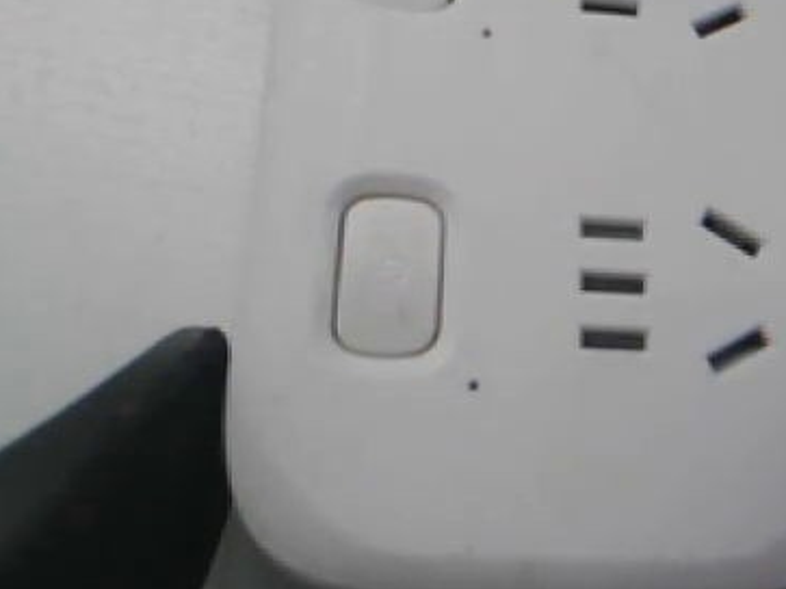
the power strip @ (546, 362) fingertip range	1.3 cm
